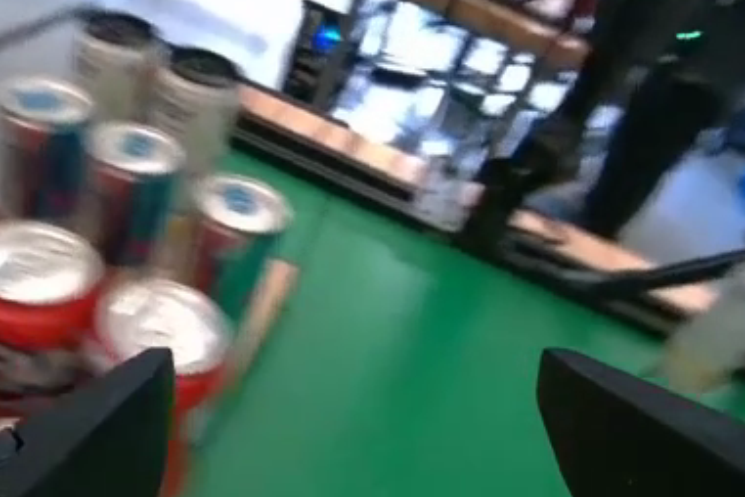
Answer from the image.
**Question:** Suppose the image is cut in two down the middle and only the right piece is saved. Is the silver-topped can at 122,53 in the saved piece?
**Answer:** No

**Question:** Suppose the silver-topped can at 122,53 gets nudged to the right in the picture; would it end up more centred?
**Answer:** Yes

